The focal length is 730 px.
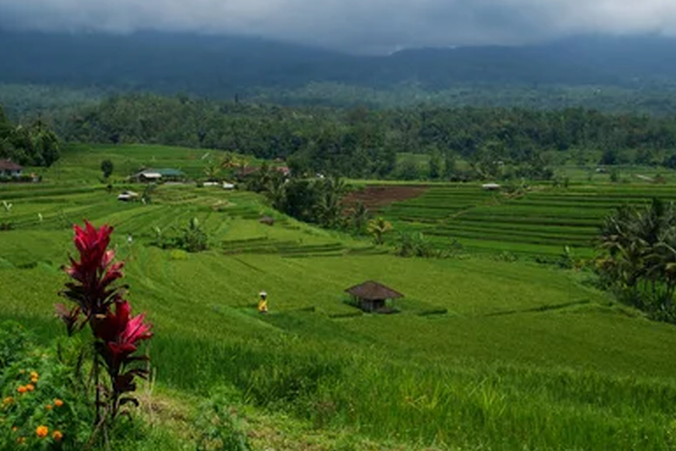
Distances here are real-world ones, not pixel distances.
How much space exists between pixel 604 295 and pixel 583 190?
4029 centimetres

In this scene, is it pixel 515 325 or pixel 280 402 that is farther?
pixel 515 325

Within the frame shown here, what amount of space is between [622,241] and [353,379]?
3885 cm

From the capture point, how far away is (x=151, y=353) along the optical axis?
982cm

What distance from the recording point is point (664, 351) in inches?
993

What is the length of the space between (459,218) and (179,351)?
62.9 m

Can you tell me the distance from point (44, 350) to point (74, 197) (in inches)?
2080

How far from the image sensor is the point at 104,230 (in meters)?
5.79

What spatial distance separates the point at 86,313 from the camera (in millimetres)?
5833

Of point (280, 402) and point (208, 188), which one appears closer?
point (280, 402)

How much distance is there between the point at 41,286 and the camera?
20212mm

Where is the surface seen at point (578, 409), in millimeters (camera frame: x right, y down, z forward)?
(2599, 1986, 8187)

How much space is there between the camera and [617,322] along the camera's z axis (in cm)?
3241

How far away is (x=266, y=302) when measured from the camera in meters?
28.2

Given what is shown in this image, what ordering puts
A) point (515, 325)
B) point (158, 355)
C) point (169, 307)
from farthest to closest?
point (515, 325), point (169, 307), point (158, 355)

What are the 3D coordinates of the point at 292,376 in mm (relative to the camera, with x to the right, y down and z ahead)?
(-516, 1687, 8352)

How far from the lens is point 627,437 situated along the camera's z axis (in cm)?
699

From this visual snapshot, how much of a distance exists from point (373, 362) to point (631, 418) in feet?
11.5

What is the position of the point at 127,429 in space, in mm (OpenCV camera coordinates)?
(-1708, 1644, 6011)

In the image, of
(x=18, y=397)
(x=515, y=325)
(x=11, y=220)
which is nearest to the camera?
(x=18, y=397)

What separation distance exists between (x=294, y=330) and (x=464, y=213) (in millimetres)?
52632

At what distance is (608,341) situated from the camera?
27.1 metres

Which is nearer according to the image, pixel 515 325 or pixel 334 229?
pixel 515 325
